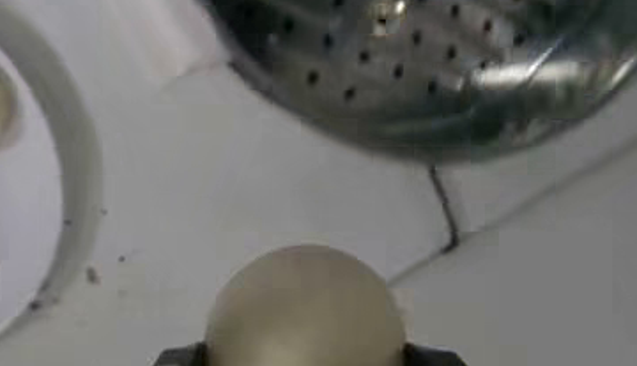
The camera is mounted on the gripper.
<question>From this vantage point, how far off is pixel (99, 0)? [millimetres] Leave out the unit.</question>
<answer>438</answer>
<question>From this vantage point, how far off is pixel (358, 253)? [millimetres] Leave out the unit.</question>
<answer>559</answer>
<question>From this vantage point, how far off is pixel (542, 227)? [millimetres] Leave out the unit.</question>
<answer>598</answer>
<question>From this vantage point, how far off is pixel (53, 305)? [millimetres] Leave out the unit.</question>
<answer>487</answer>
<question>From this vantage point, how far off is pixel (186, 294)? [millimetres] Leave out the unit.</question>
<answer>519</answer>
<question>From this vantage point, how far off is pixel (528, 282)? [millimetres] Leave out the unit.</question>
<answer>613</answer>
